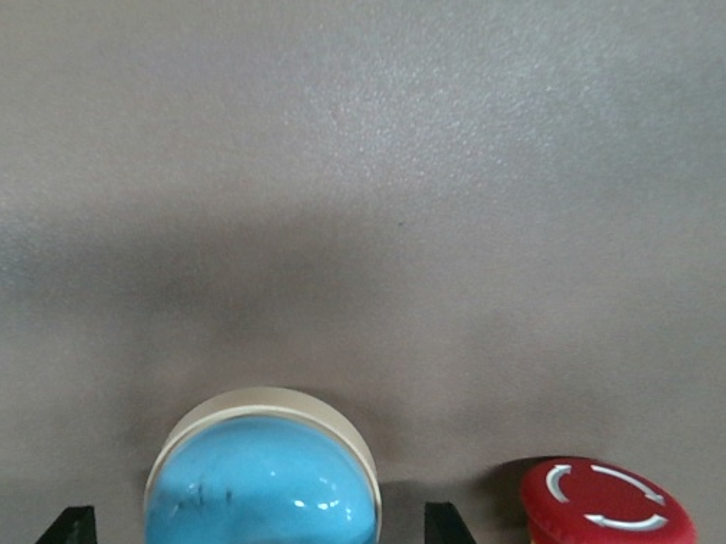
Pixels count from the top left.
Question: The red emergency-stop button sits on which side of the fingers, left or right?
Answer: right

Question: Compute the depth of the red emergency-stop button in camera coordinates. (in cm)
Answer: 12.7 cm

